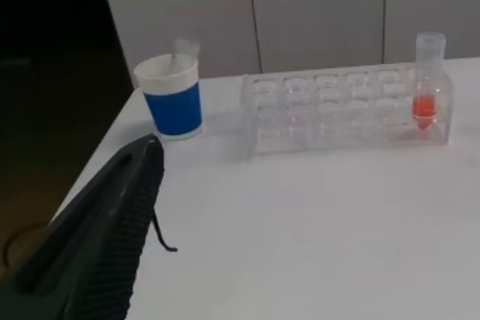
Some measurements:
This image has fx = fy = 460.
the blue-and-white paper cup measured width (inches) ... 2.5
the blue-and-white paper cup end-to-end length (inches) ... 4.1
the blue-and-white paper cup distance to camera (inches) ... 21.2
